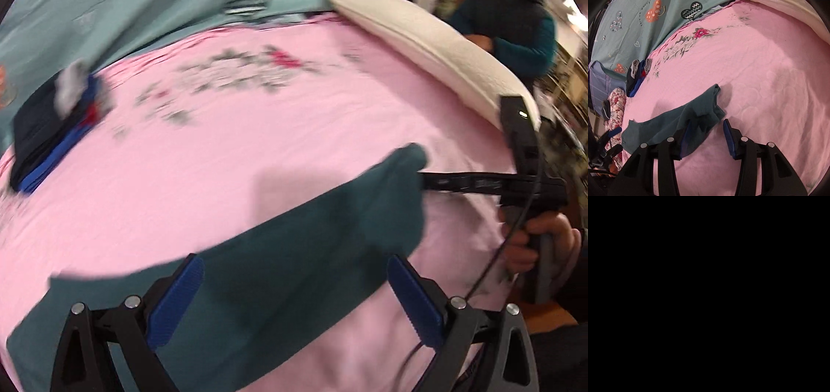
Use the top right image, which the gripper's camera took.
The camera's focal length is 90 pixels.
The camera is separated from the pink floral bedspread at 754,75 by 14cm.
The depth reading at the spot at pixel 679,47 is 36cm.
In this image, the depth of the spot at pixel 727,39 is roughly 23cm.
